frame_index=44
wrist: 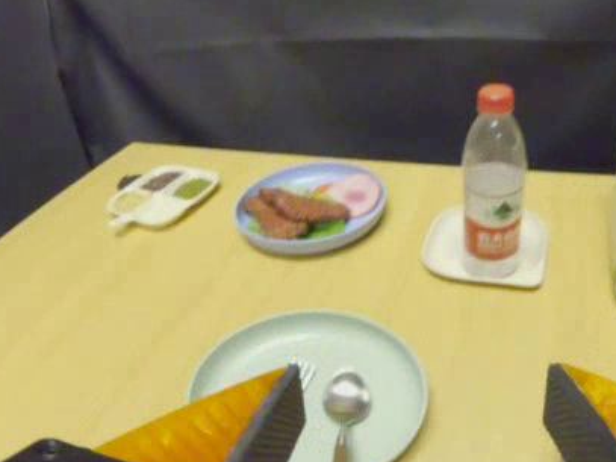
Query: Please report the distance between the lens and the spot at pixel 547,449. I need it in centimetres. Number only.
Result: 29.9
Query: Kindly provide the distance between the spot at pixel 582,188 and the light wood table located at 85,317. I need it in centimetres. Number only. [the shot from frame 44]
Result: 68.9
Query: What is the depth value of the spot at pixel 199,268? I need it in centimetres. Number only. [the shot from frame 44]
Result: 59.2
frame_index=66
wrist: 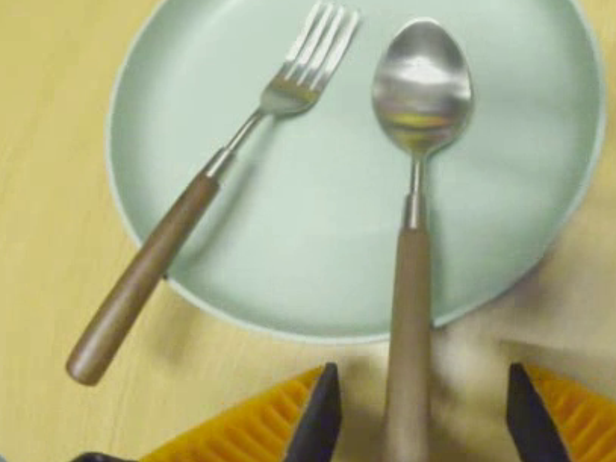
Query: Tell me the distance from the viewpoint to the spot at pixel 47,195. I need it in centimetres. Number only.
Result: 23.0
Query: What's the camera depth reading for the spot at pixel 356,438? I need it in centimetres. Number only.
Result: 16.8
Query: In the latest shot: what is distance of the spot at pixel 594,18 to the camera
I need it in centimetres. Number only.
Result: 17.0
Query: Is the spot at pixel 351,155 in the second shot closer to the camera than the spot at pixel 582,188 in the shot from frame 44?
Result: yes
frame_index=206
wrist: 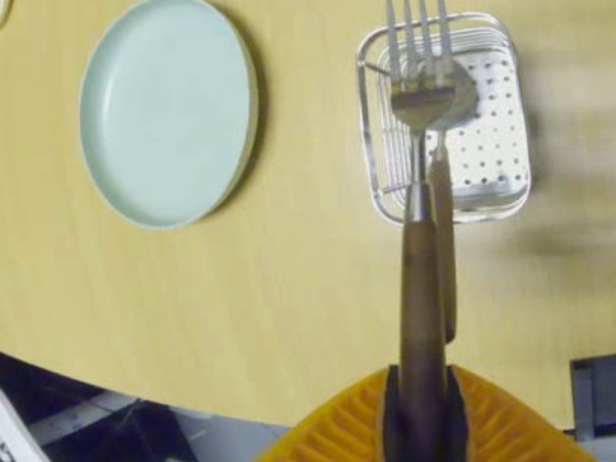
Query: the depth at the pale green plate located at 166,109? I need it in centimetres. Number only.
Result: 39.5
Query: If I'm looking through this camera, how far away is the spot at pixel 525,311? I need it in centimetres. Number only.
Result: 30.1
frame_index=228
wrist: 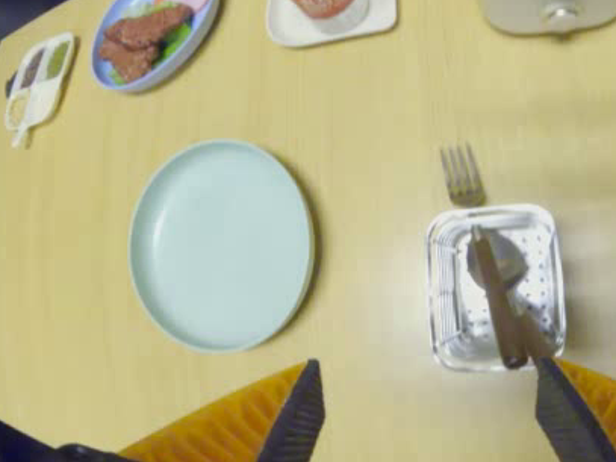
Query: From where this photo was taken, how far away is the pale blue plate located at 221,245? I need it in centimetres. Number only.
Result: 44.5
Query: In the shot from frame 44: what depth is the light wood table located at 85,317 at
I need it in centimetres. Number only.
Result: 52.7
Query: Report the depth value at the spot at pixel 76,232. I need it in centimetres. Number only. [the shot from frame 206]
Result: 49.4
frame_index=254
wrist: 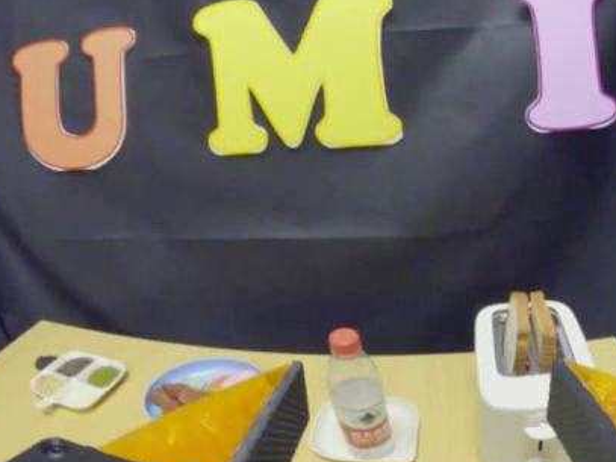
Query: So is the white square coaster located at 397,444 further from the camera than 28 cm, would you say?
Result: yes
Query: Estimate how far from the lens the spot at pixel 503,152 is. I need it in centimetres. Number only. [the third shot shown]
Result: 28.0
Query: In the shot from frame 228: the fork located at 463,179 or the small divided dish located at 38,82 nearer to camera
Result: fork
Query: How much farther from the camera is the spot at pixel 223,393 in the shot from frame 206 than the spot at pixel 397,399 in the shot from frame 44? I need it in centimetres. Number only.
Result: 6.7
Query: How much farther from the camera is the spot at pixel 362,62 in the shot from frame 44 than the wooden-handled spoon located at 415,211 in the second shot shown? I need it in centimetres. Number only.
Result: 61.9
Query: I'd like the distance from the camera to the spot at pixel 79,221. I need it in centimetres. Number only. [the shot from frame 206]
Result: 48.8
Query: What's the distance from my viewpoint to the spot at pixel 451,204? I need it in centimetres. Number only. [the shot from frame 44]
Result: 64.6
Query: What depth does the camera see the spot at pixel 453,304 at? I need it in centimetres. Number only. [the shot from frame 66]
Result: 15.2
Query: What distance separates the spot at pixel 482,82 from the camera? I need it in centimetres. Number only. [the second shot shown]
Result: 17.4
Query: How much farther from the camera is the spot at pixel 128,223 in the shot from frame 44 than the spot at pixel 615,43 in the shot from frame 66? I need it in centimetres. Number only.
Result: 54.6
